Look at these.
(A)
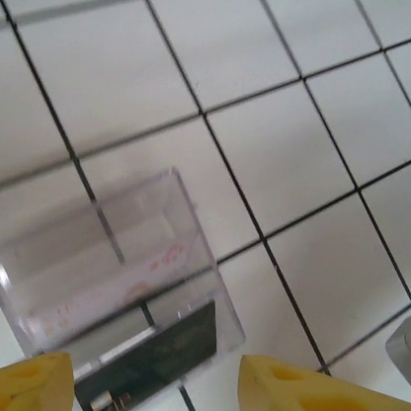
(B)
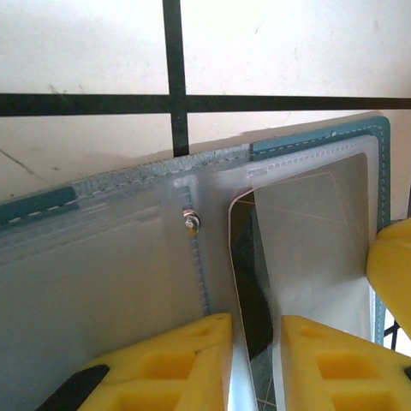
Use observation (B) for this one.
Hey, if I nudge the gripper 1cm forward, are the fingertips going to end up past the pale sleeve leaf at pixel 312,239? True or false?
false
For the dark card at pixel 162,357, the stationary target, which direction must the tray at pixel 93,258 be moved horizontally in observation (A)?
right
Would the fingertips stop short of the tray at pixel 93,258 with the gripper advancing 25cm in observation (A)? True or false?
false
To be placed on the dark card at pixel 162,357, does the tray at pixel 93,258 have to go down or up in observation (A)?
down
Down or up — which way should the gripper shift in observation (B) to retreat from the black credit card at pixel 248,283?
down
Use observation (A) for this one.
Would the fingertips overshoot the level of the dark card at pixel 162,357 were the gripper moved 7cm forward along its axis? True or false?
false
